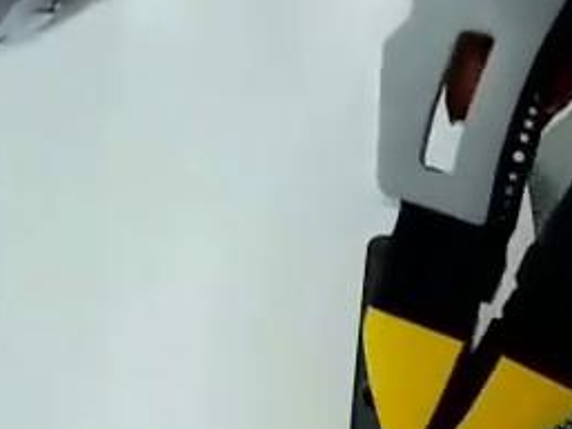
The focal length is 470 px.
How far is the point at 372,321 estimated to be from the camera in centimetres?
8.3

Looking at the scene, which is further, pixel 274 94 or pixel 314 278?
pixel 274 94

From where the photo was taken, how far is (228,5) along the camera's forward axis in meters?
0.415

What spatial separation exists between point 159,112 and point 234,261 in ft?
0.430

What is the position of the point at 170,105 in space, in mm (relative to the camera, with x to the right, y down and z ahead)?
(-72, -67, 276)

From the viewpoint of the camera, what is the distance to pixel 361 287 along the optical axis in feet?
0.567

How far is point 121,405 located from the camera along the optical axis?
0.463 ft

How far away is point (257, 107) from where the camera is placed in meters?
0.268

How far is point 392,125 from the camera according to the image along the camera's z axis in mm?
77

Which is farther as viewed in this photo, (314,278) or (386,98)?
(314,278)

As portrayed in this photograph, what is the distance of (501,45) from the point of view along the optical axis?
0.065 meters

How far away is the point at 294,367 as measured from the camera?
0.490 ft

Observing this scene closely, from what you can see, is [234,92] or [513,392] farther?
[234,92]

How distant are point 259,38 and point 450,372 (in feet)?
1.053

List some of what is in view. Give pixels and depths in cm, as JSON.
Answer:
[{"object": "white table", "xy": [38, 307], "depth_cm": 17.2}]

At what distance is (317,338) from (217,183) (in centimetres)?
9.5

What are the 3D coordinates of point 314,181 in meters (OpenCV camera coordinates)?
(0.013, -0.015, 0.219)

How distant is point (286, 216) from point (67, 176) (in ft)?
0.405
